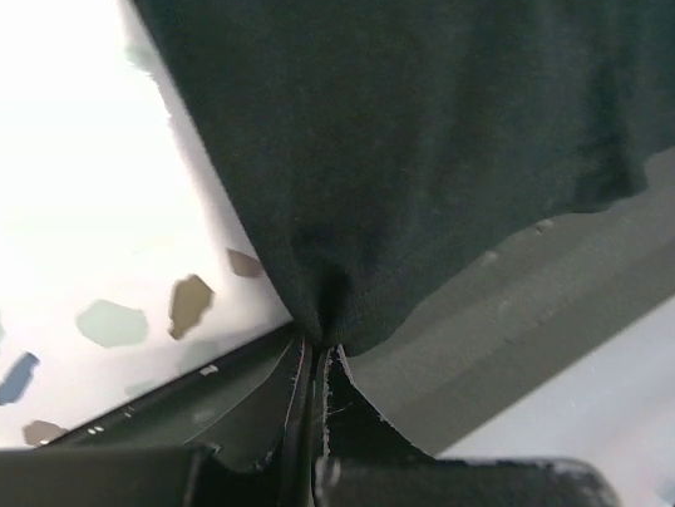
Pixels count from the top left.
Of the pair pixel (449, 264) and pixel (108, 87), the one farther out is pixel (449, 264).
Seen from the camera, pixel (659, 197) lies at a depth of 235 mm.
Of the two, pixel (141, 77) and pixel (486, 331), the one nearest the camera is pixel (141, 77).
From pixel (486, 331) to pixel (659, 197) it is 114 mm.
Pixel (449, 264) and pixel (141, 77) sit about 119 mm from each other.
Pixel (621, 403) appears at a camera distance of 325 mm.
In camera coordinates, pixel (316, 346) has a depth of 134 mm.
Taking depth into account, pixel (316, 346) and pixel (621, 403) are 286 mm apart.
